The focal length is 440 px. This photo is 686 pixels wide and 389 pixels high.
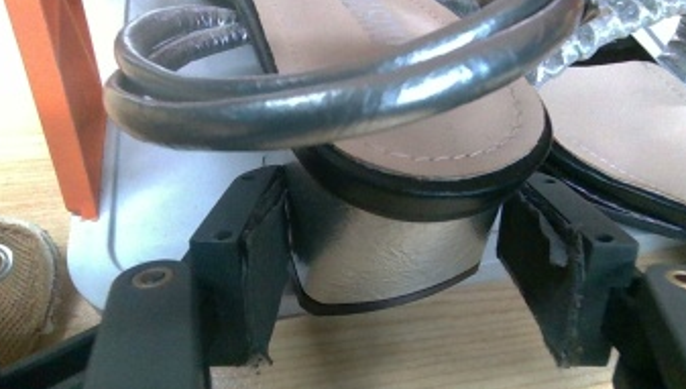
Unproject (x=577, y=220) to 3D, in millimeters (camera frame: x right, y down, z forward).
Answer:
(42, 5, 77)

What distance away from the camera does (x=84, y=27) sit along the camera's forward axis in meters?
0.125

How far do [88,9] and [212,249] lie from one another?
5.88 inches

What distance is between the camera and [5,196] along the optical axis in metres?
0.131

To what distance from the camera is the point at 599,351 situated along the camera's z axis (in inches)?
2.95

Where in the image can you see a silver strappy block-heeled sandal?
(414,117)

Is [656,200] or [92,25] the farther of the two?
[92,25]

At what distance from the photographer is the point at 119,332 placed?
6.1 centimetres

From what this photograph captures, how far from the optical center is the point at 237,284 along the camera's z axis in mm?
74

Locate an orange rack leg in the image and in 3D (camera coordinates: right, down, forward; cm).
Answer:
[45, 76], at (-6.7, -2.7, 10.4)

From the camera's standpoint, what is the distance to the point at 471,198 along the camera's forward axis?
68mm

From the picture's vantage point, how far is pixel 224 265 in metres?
0.073

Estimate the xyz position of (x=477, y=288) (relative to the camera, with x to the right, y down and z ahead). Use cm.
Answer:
(4.0, 2.8, 12.9)

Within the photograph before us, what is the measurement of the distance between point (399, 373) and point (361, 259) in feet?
0.160

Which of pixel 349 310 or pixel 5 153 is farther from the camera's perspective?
pixel 5 153

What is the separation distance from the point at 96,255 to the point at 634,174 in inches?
5.76

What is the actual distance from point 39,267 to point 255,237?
68 millimetres

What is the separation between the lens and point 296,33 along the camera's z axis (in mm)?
86

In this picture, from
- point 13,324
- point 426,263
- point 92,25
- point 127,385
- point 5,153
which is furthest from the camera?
point 92,25
